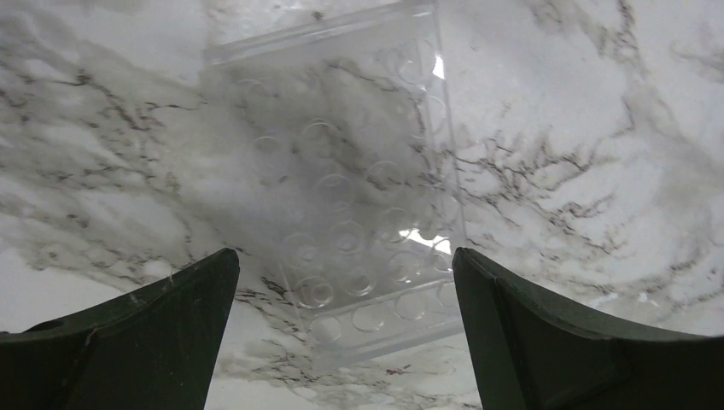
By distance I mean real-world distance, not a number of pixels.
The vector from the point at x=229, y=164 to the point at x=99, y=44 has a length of 6.3cm.
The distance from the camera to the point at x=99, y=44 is 13.7cm.
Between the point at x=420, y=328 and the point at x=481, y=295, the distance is 9.6cm.
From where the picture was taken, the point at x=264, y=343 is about 19.3cm away.
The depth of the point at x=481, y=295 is 11.6cm.
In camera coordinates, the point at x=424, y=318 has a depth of 20.2cm.
